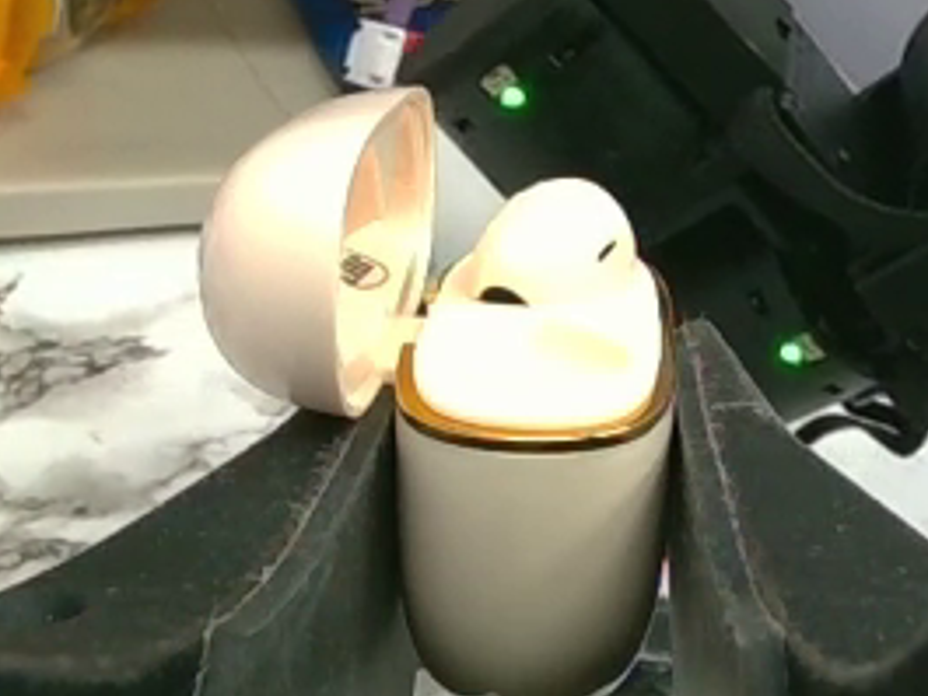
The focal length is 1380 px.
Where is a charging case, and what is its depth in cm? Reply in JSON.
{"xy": [541, 417], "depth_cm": 10.3}
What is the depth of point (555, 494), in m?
0.10
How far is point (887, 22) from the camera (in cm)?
97.9
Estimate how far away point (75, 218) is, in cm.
50.4
